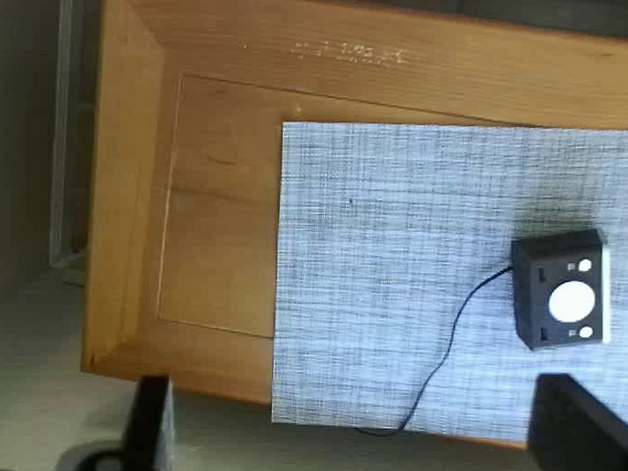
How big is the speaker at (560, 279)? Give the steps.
Real span ≈ 10.4 cm
Edge pixels: (556, 234), (568, 344)
Apparent span = √((568 − 556)² + (344 − 234)²) = 111 px
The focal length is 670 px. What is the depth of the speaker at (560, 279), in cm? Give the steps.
Depth = focal length × real span ÷ apparent span = 670 × 10.4 ÷ 111 = 62.8 cm
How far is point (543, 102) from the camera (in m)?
0.620
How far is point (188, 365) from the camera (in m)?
0.759
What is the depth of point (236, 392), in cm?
76.4
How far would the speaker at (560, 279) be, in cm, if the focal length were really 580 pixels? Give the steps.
Depth = focal length × real span ÷ apparent span = 580 × 10.4 ÷ 111 = 54.3 cm
